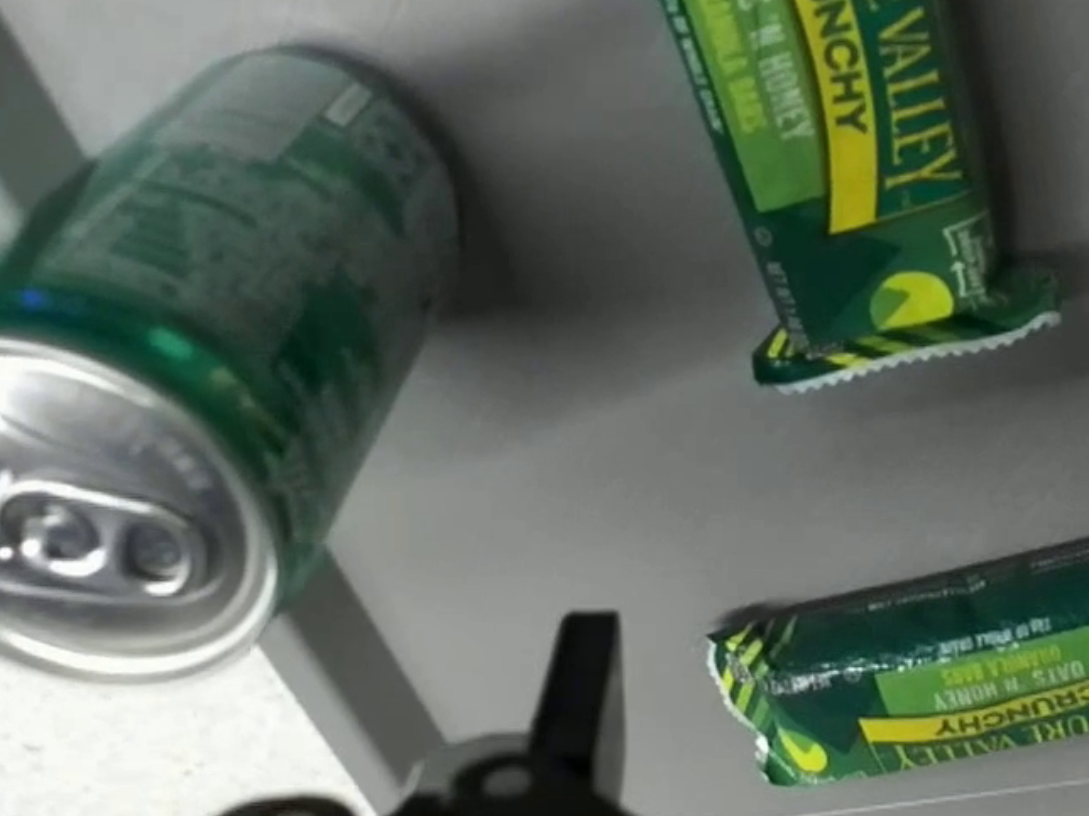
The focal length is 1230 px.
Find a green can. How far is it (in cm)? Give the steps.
Position in the image: (105, 424)
Endpoints: (38, 209), (321, 556)
Size in the image = √((321 − 38)² + (556 − 209)²) = 448 px
Actual size ≈ 5.7 cm
Depth = focal length × actual size / size in the image = 1230 × 5.7 / 448 = 15.6 cm
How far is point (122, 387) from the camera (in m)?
0.14
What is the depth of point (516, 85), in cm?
21.9
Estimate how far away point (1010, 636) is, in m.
0.26
